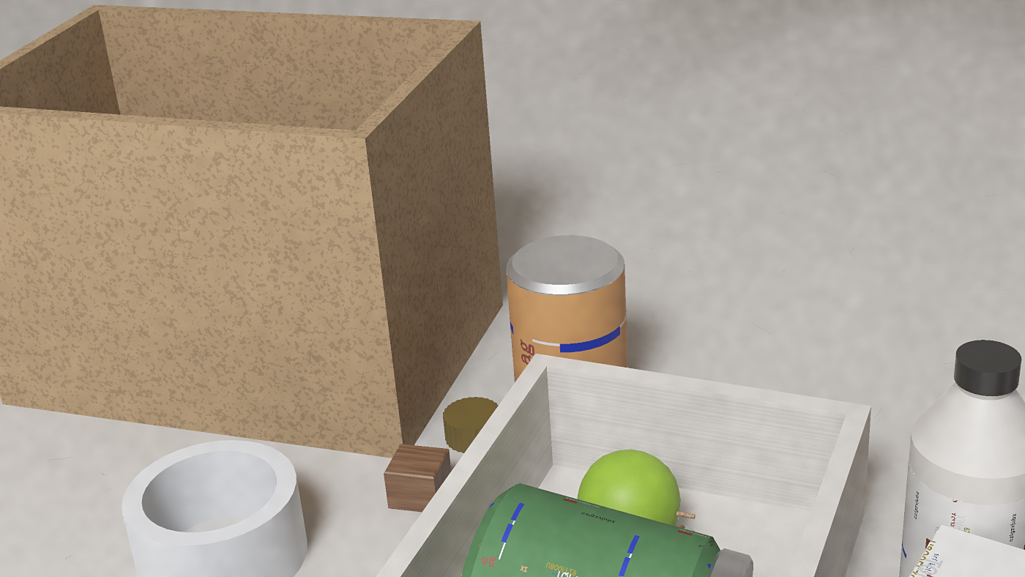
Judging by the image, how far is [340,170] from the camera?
32.90 inches

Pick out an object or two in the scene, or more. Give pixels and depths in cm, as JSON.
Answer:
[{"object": "can", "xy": [567, 302], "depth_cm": 88.6}, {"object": "bottle", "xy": [968, 455], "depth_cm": 69.8}]

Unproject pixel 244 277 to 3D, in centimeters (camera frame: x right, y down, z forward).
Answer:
(-16.4, -0.7, 89.5)

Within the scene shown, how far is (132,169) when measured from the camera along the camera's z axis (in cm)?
88.2

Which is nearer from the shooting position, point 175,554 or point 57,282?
point 175,554

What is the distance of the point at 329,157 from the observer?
83.4cm

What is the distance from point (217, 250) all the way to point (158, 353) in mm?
99

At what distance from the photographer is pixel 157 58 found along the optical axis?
3.502 feet

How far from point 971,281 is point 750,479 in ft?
1.048

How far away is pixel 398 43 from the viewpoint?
1001 mm

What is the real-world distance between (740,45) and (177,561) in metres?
0.948

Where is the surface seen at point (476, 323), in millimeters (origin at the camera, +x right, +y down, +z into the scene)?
(-25, 25, 1038)

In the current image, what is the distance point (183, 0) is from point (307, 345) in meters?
1.022

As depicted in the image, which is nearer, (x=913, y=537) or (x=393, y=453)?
(x=913, y=537)

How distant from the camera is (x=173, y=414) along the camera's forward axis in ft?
3.182

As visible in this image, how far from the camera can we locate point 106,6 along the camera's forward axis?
42.03 inches

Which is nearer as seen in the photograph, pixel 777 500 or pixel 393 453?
pixel 777 500

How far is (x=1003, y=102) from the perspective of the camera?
4.475 ft
